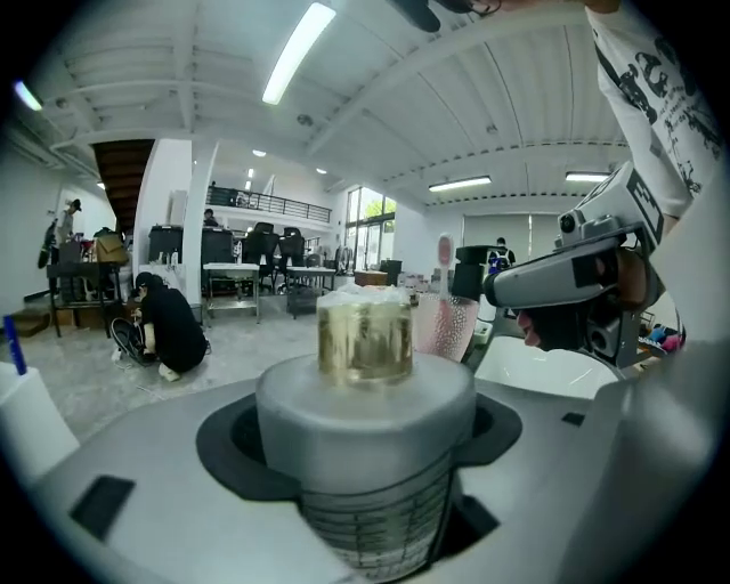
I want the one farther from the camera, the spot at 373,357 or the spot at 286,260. spot at 286,260
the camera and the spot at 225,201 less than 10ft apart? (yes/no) no
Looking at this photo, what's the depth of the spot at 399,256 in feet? 20.8
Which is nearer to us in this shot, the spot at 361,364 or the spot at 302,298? spot at 361,364
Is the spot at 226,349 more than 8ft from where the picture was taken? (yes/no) no
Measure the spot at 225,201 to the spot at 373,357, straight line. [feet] 32.8
